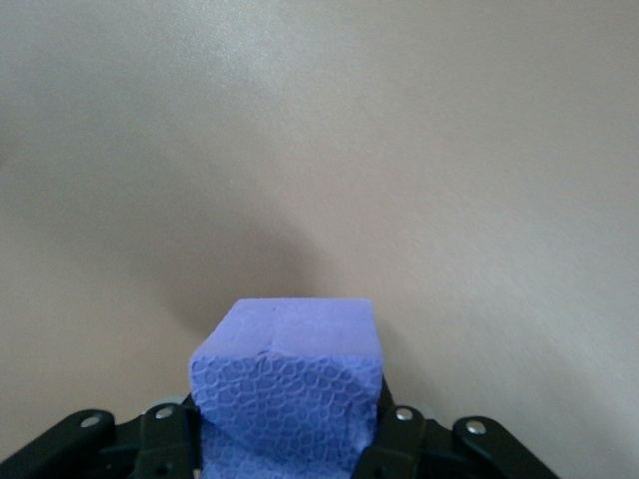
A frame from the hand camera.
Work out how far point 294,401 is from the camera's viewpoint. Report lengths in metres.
approx. 0.113 m

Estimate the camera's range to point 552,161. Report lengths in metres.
approx. 0.208 m

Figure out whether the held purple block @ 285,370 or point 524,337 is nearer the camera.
the held purple block @ 285,370

